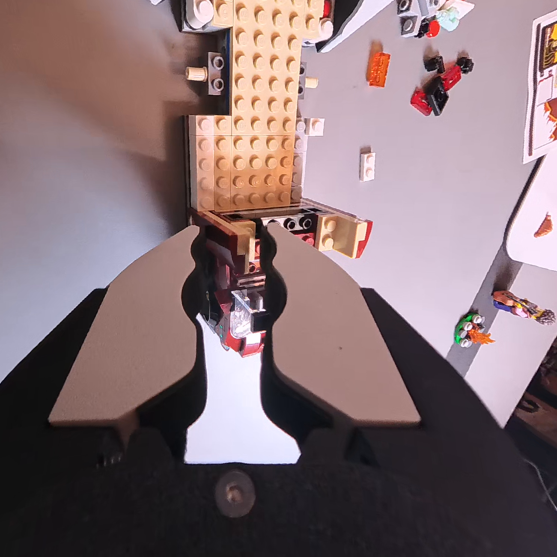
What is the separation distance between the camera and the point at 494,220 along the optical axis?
301 millimetres

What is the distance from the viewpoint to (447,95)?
0.217m

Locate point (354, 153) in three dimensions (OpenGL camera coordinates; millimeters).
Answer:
(43, 74, -204)

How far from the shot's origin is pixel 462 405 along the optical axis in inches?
2.87

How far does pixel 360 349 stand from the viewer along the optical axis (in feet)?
0.267

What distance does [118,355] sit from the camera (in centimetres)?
7.3

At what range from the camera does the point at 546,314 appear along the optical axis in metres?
0.317

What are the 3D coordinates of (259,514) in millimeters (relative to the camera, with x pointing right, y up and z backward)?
(-3, -32, -50)

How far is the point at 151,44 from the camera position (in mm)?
129

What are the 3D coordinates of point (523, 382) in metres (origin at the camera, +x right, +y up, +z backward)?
(0.283, -0.119, -0.462)

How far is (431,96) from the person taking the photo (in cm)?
20.7

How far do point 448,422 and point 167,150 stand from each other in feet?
0.466

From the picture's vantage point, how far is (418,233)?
0.260 meters
